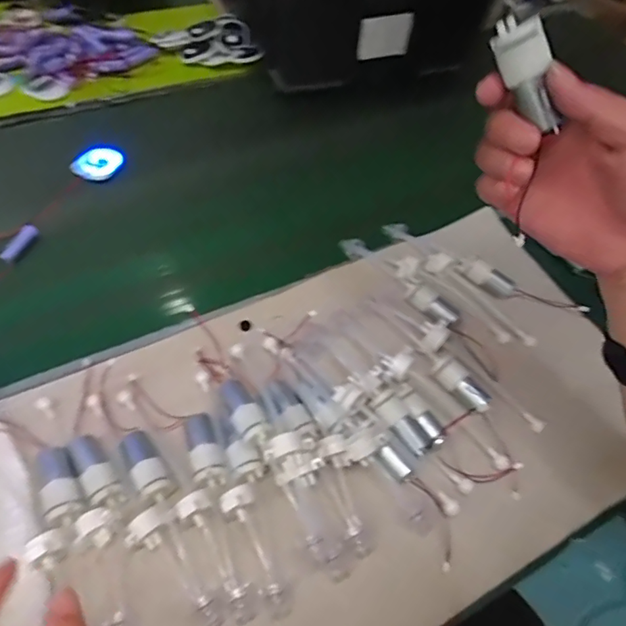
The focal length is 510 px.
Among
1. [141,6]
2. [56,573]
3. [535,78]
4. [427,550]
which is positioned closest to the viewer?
[535,78]

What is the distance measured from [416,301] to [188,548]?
1.070 ft

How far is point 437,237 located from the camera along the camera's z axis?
0.585m

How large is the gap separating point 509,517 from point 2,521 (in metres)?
0.416

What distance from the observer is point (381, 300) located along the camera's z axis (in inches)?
21.28

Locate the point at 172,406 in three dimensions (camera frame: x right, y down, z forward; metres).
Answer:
(-0.128, 0.085, 0.464)

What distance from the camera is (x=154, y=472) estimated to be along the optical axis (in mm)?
416

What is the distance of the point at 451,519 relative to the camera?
42.5cm

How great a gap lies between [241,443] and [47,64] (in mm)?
645

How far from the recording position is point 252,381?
466 millimetres

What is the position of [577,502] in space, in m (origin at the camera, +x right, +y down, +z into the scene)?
(0.237, 0.170, 0.456)

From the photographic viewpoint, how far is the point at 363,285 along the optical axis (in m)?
0.554

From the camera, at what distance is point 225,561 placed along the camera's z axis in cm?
38.9

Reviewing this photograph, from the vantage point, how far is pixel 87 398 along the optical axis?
452 mm

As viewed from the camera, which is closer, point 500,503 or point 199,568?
point 199,568

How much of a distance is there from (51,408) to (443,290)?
40.2 cm

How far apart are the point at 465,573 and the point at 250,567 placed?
0.570 feet

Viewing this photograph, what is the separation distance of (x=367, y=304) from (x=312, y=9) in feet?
1.714

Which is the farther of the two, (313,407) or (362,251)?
(362,251)

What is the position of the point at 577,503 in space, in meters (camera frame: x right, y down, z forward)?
(0.237, 0.171, 0.456)

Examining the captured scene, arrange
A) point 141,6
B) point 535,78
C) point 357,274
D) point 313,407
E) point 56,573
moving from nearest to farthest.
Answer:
point 535,78 < point 56,573 < point 313,407 < point 357,274 < point 141,6

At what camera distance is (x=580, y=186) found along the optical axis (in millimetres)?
300

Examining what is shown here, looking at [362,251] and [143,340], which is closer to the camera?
[143,340]
